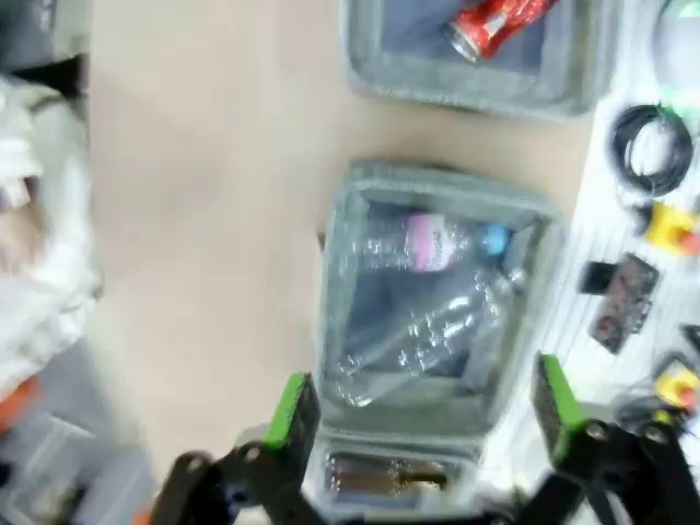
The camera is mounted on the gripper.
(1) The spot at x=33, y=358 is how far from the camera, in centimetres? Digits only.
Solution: 50.1
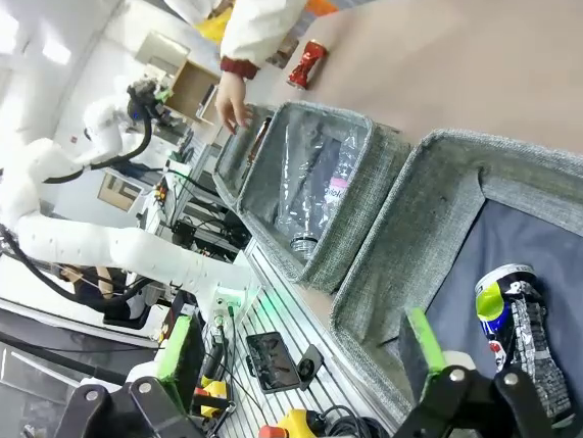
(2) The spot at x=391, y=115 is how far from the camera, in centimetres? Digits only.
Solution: 53.3
